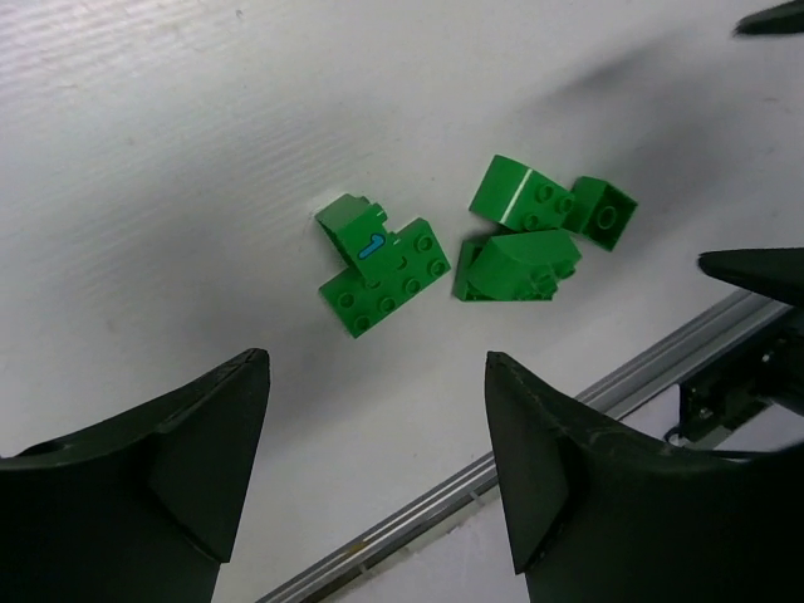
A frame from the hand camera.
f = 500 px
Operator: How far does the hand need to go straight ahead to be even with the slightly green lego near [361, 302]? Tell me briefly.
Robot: The slightly green lego near [361, 302] is 76 mm ahead.
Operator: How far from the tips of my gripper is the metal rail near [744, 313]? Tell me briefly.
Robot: 402 mm from the fingertips.
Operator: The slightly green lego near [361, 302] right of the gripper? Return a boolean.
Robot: False
